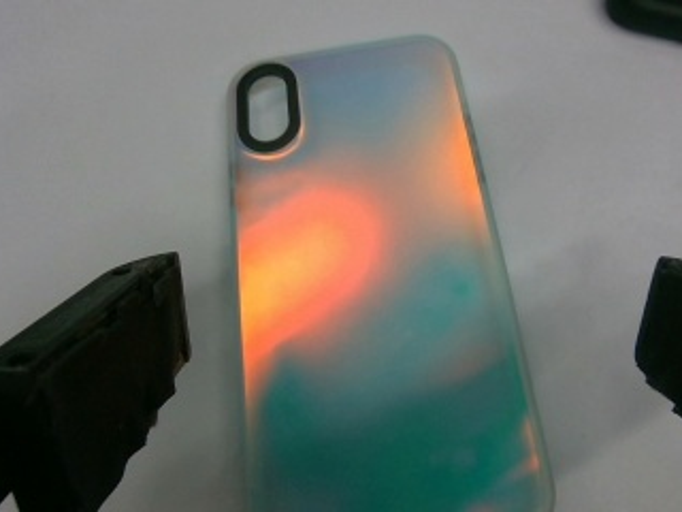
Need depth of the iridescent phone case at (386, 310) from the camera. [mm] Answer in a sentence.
Looking through the camera, the iridescent phone case at (386, 310) is about 123 millimeters away.
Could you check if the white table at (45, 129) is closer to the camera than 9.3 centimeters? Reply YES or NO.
NO
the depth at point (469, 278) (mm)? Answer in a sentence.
From the viewpoint of this photo, point (469, 278) is 124 millimeters away.
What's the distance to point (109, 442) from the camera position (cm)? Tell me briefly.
Point (109, 442) lies at roughly 6.9 centimeters from the camera.
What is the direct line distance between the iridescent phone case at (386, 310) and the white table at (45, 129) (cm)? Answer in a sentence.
The distance from the iridescent phone case at (386, 310) to the white table at (45, 129) is 13.3 centimeters.
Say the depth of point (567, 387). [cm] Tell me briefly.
Looking through the camera, point (567, 387) is about 12.0 centimeters away.
